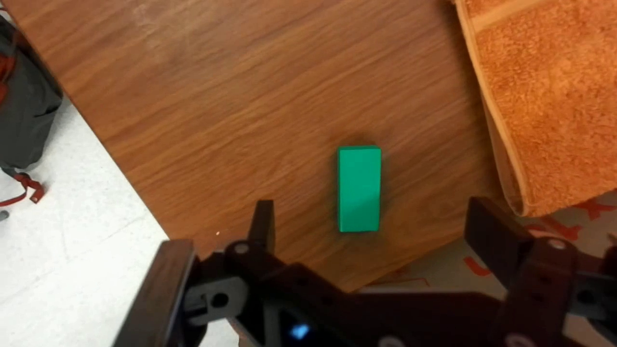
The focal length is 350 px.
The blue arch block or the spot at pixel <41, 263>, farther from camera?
I can't find the blue arch block in this picture.

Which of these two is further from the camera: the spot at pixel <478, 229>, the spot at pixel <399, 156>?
The spot at pixel <399, 156>.

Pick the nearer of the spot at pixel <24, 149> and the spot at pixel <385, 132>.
The spot at pixel <385, 132>.

